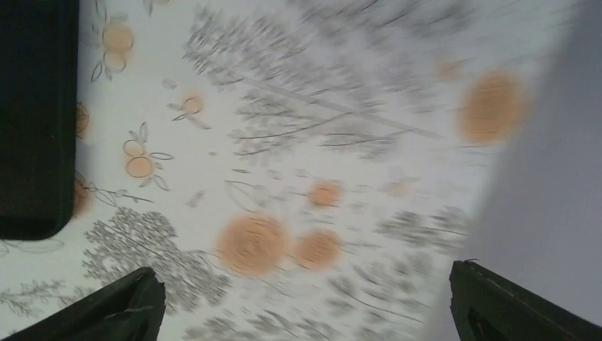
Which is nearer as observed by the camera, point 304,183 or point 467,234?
point 304,183

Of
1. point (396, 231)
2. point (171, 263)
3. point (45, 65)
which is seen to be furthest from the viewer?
point (396, 231)

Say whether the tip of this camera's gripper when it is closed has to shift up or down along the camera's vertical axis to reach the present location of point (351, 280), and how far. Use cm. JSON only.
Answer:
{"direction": "down", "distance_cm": 4.0}

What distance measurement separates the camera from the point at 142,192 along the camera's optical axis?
0.16 m

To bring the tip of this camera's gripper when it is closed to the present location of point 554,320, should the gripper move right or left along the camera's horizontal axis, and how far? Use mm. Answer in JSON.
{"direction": "right", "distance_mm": 43}

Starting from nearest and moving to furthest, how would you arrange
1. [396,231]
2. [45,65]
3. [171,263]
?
1. [45,65]
2. [171,263]
3. [396,231]

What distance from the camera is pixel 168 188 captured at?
16.4cm

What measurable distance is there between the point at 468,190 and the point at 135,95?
0.21 m

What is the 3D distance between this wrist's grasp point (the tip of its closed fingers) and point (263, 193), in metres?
0.09

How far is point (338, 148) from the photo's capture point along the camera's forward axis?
179 mm

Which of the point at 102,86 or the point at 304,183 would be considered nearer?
the point at 102,86

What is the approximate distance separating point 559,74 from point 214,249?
0.812 feet

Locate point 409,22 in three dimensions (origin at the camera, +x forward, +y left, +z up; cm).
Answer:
(16.5, -5.8, 8.2)

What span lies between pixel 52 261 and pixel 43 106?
83mm

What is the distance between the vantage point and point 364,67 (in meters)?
0.17

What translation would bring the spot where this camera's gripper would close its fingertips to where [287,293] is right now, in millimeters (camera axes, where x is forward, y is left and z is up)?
(106, 12, -45)

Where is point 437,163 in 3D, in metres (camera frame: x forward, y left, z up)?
(0.197, -0.088, 0.006)

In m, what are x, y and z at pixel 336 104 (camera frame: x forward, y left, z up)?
(0.170, -0.019, 0.039)

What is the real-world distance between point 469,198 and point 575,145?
3.51 inches

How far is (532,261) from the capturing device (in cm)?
24.3

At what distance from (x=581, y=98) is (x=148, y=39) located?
27.4 cm

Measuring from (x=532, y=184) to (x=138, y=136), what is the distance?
0.862 ft

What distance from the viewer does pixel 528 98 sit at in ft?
0.65

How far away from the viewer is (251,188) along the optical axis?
0.17 m

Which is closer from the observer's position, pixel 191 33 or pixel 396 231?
pixel 191 33

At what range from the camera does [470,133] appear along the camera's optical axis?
0.20m

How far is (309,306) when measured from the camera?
8.22 inches
